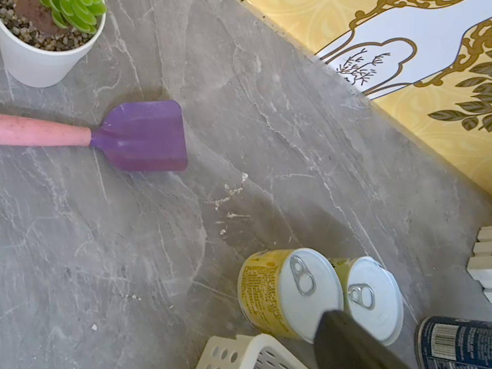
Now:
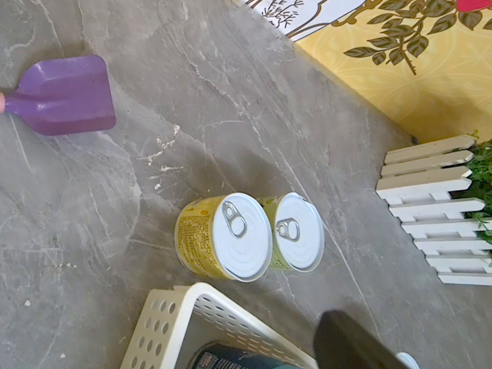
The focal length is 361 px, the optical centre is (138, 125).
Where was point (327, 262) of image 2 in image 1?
[406, 339]
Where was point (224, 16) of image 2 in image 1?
[297, 70]
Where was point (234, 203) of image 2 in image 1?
[302, 259]
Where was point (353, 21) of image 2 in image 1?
[439, 82]
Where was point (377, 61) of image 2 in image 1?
[468, 126]
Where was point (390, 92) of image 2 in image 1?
[484, 161]
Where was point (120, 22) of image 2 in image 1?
[196, 72]
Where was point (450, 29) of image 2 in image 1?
out of view
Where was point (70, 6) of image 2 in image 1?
[152, 55]
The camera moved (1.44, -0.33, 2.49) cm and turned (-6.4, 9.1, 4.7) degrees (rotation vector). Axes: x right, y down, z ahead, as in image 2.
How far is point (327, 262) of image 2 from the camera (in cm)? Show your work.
Same point in image 1: (406, 339)
Lens distortion: small, but non-square pixels can throw off triangulation
Depth ≈ 47.7 cm
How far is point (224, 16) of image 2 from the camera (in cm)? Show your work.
Same point in image 1: (297, 70)
Lens distortion: small, but non-square pixels can throw off triangulation
Depth ≈ 50.3 cm
